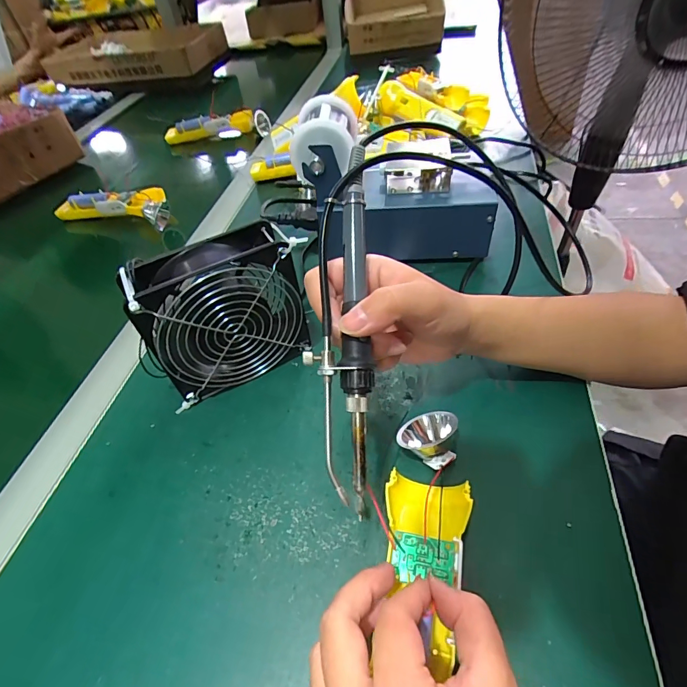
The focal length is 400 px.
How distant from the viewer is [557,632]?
0.225 metres

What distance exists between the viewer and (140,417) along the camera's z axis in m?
0.342

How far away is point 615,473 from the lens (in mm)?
390

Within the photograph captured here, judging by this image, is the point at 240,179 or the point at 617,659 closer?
the point at 617,659

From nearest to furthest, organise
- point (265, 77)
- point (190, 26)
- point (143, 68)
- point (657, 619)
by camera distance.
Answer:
1. point (657, 619)
2. point (143, 68)
3. point (190, 26)
4. point (265, 77)

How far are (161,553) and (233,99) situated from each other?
3.801 ft

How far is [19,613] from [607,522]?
378mm

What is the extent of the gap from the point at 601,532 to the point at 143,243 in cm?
64.9

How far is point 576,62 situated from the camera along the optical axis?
514mm

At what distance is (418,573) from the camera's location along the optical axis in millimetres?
227

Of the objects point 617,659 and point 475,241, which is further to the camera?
point 475,241

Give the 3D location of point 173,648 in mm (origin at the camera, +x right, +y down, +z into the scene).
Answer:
(-100, 180, 236)

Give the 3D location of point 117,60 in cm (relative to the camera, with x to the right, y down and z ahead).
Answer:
(-51.0, -63.8, 90.2)

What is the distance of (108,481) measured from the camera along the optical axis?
30.8cm

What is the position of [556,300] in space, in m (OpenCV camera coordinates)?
(0.161, -0.032, 0.302)

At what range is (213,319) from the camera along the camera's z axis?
0.988 ft

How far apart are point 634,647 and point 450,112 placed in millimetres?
640

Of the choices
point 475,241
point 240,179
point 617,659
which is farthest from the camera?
point 240,179

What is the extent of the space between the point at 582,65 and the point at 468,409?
0.508 meters

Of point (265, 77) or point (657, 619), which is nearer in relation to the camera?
point (657, 619)

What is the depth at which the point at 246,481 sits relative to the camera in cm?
30.0

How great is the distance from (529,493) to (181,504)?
247 mm

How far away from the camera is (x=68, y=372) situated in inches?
32.69
